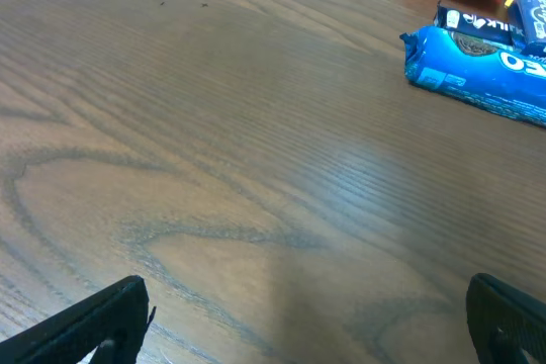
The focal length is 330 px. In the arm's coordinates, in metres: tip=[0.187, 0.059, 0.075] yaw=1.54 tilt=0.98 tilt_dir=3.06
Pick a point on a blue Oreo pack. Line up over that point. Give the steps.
Blue Oreo pack: pixel (507, 75)
Going straight down, the gripper lands at: (288, 336)
Error right in the image ≈ 0.152 m
Error up in the image ≈ 0.169 m
Image right, in the arm's axes = (cos(yaw), sin(yaw)) = (cos(1.54), sin(1.54)) = (0.031, 1.000)
Image up, in the arm's axes = (-sin(yaw), cos(yaw)) = (-1.000, 0.031)
Move = error right × image right + error up × image up = 0.152 × (0.031, 1.000) + 0.169 × (-1.000, 0.031) = (-0.164, 0.157) m
New position = tip + move = (0.187, 0.059) + (-0.164, 0.157) = (0.023, 0.216) m
Distance to move = √((-0.164)² + 0.157²) = 0.227 m
Already lined up (within 0.02 m)? 0.227 ≥ 0.02, so no
